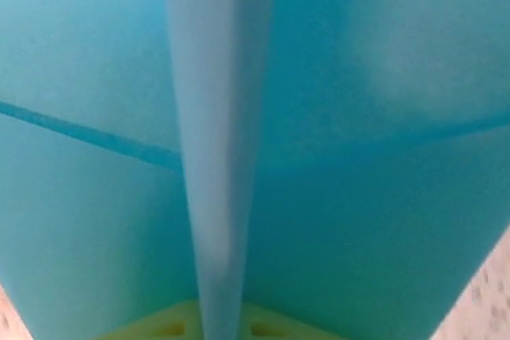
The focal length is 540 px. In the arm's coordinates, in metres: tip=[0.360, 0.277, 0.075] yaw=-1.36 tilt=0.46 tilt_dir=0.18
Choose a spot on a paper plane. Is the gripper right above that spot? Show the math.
Paper plane: pixel (43, 40)
Going straight down, the gripper lands at: (212, 247)
Offset right in the image ≈ -0.026 m
Offset up in the image ≈ 0.049 m
Image right, in the arm's axes = (cos(yaw), sin(yaw)) = (cos(-1.36), sin(-1.36)) = (0.209, -0.978)
Image up, in the arm's axes = (-sin(yaw), cos(yaw)) = (0.978, 0.209)
Move = offset right × image right + offset up × image up = -0.026 × (0.209, -0.978) + 0.049 × (0.978, 0.209) = (0.042, 0.036) m
Goal = tip + move = (0.360, 0.277) + (0.042, 0.036) = (0.402, 0.313) m
Length of the move = √(0.042² + 0.036²) = 0.055 m
Lined up (within 0.02 m)? 0.055 ≥ 0.02, so no
